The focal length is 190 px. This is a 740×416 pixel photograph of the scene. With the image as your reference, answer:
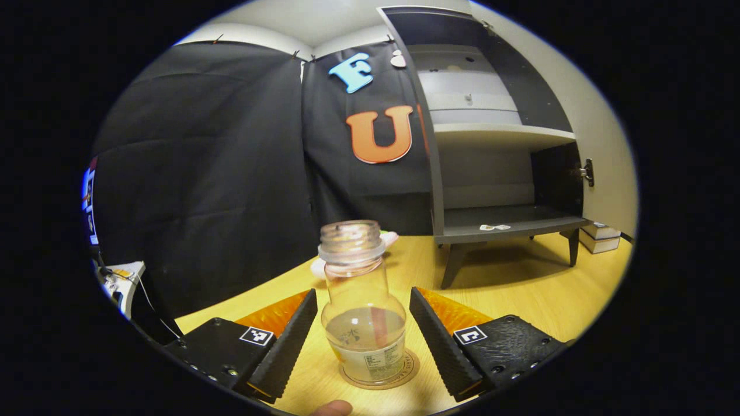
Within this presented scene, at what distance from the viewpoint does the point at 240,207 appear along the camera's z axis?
2.054ft

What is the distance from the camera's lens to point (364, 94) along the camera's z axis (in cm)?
74.4

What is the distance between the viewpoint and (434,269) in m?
0.42

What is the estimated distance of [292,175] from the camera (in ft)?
2.58

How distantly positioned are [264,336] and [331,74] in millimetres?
1200

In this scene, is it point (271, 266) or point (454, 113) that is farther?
point (271, 266)

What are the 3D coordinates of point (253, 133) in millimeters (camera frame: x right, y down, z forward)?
(-507, -375, 641)

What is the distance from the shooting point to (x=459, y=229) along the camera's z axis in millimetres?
314

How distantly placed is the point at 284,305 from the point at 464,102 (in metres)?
0.68

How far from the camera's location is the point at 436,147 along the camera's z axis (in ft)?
0.87

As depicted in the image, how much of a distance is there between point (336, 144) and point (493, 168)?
648 millimetres

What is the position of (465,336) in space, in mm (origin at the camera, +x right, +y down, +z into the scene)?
(48, 72, 62)

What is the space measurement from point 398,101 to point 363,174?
409 mm

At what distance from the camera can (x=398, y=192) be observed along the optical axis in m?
0.72

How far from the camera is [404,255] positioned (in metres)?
0.54

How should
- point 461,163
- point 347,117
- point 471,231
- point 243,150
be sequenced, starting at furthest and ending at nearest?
point 347,117
point 243,150
point 461,163
point 471,231

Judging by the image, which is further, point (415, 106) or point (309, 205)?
point (309, 205)

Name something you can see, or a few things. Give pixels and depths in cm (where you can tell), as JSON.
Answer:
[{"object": "coaster", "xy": [404, 372]}, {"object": "bottle", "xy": [364, 313]}, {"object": "small grey cabinet", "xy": [497, 173], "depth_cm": 44.2}]
